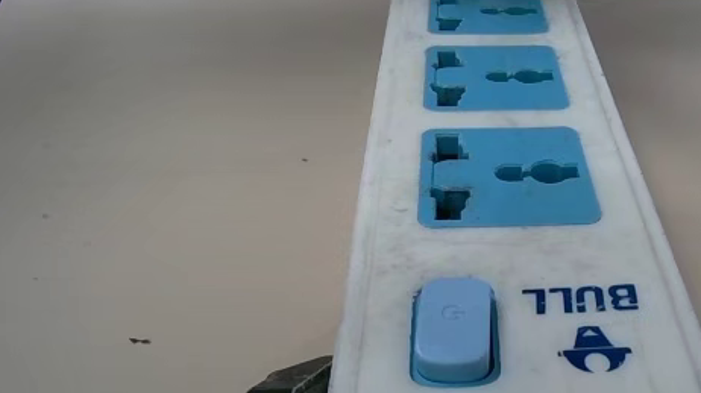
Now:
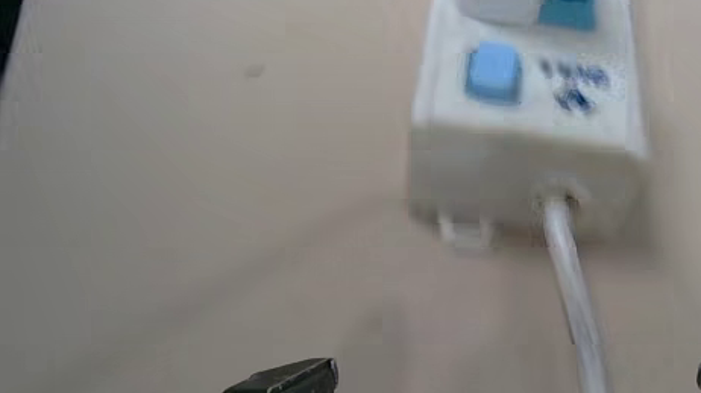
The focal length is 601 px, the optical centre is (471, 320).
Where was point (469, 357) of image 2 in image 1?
out of view
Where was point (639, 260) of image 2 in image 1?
out of view
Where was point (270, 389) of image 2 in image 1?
on the gripper
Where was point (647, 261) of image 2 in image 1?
out of view
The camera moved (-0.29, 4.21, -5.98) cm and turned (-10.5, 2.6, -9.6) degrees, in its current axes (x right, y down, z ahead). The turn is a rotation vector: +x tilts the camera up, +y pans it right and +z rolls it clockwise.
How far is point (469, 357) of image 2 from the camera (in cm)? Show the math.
Match in image 1: out of view, so can't triangulate
Depth by eye ≈ 15.7 cm
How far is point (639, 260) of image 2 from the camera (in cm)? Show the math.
Match in image 1: out of view, so can't triangulate
Depth by eye ≈ 18.3 cm
